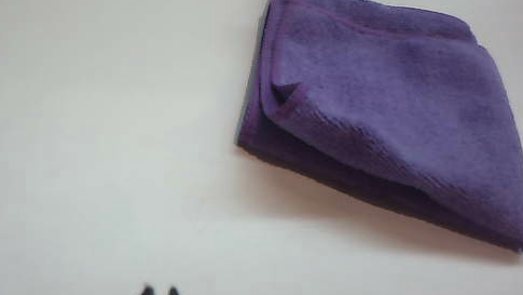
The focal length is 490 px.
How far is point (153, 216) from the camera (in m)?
0.209
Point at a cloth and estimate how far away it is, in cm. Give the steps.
Pixel: (393, 110)
Endpoints: (255, 58), (521, 146)
Apparent span = sqrt((521 - 255)^2 + (146 - 58)^2) = 280 px
True span ≈ 14.9 cm
Distance = focal length * true span / apparent span = 490 * 14.9 / 280 = 26.1 cm
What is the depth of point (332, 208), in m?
0.233
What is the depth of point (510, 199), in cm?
23.4
